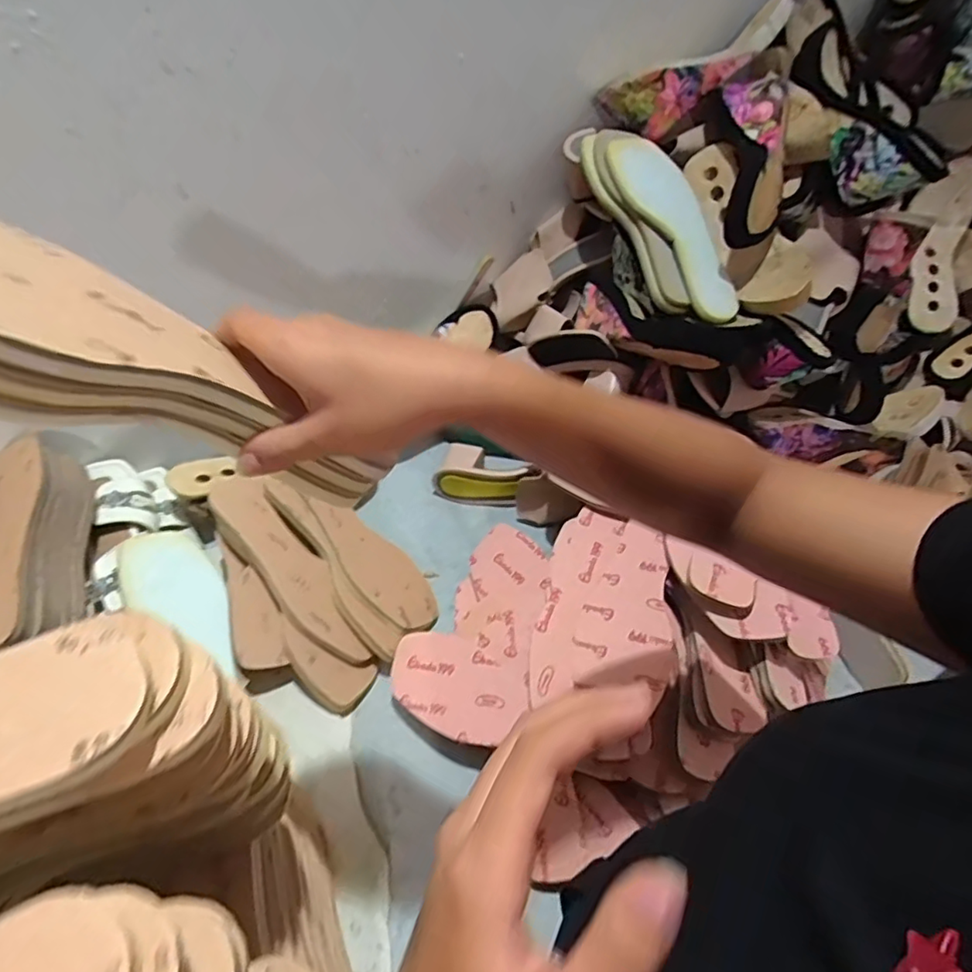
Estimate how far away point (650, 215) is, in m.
0.658
